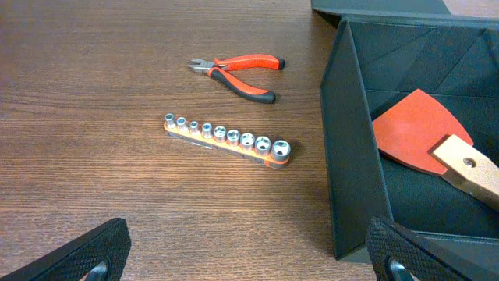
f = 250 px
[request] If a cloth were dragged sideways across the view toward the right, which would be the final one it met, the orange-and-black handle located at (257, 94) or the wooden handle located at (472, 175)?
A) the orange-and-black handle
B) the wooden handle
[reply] B)
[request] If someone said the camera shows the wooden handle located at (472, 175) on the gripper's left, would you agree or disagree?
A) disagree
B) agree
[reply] A)
